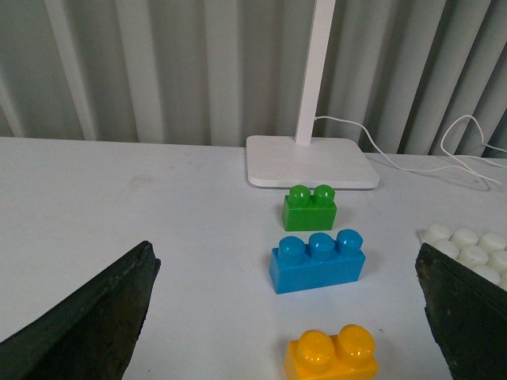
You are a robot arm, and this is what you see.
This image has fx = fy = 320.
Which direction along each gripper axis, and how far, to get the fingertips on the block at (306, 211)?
0.058 meters right; 0.153 meters down; 0.258 meters forward.

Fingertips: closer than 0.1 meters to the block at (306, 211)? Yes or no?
No.

